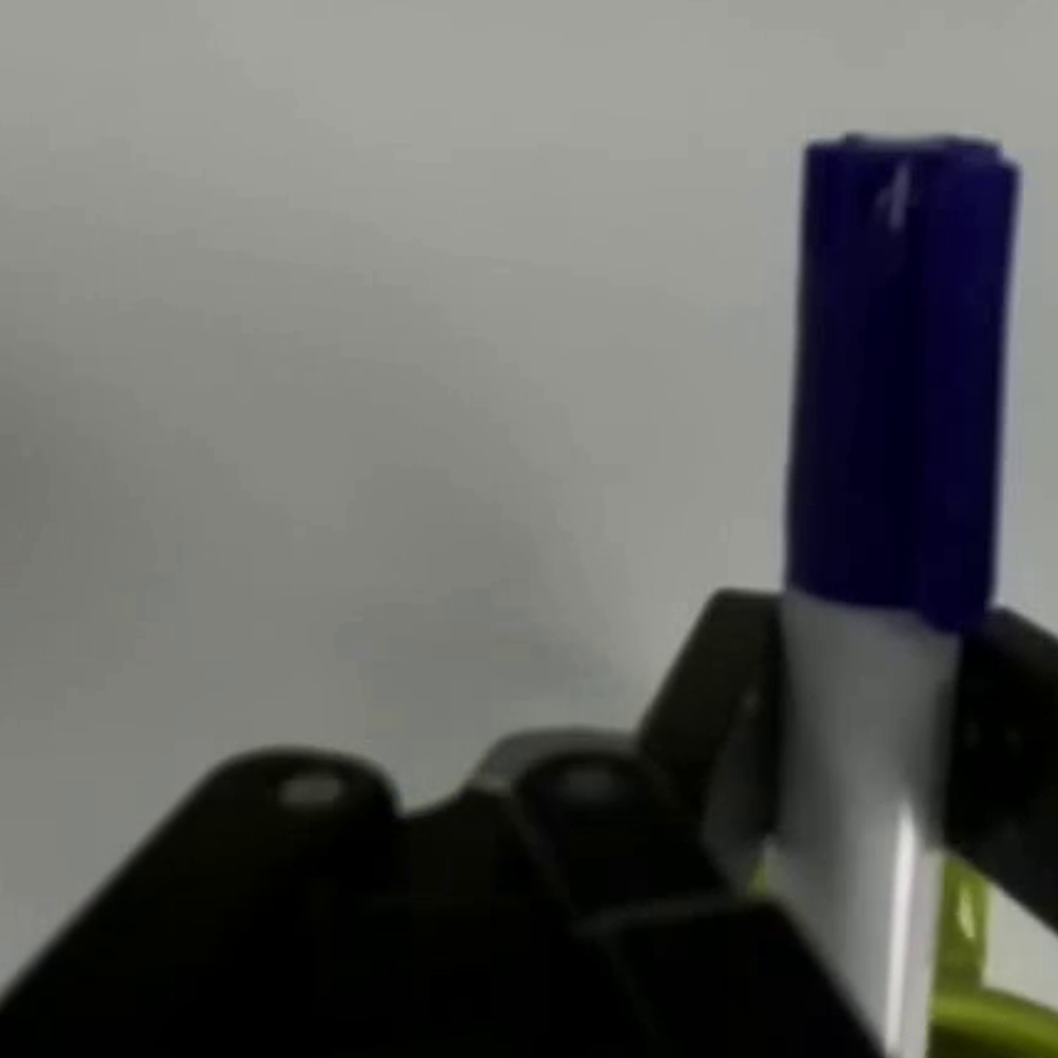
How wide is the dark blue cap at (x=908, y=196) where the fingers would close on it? 0.7 in
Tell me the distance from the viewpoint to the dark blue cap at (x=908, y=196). 5.9 in
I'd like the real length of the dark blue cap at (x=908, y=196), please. 1.6 in
